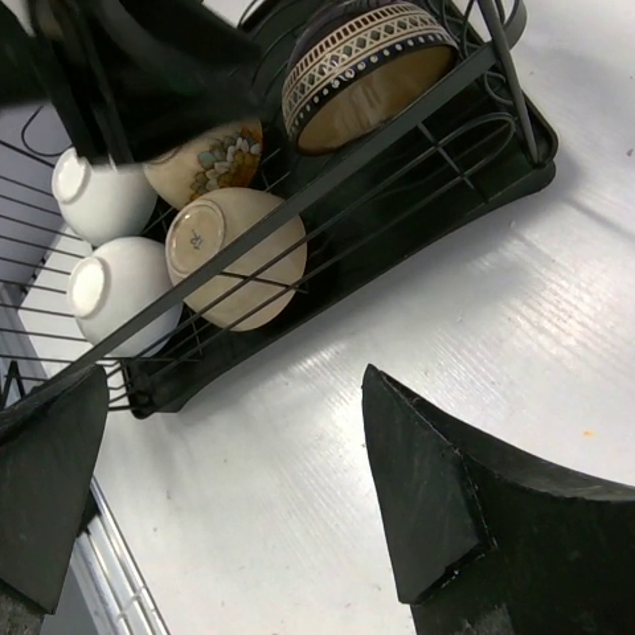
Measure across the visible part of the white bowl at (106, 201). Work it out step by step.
Real span: about 10.2 cm
Opposite edges: (51, 188), (150, 214)
Span in pixels = sqrt((150 - 51)^2 + (214 - 188)^2) = 102 px
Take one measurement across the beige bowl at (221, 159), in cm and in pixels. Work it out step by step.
Real span: about 9.9 cm
Opposite edges: (151, 184), (261, 147)
Span in pixels = sqrt((261 - 151)^2 + (184 - 147)^2) = 116 px
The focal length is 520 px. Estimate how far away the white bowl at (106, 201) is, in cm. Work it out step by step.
Distance = focal length * real span / span in pixels = 520 * 10.2 / 102 = 52.0 cm
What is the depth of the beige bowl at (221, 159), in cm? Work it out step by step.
Distance = focal length * real span / span in pixels = 520 * 9.9 / 116 = 44.4 cm
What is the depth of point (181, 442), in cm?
53.2
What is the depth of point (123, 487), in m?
0.57
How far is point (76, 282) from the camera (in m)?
0.47
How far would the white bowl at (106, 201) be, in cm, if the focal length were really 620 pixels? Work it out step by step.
Distance = focal length * real span / span in pixels = 620 * 10.2 / 102 = 62.0 cm
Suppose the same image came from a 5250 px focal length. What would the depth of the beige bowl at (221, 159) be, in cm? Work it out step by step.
Distance = focal length * real span / span in pixels = 5250 * 9.9 / 116 = 448.1 cm
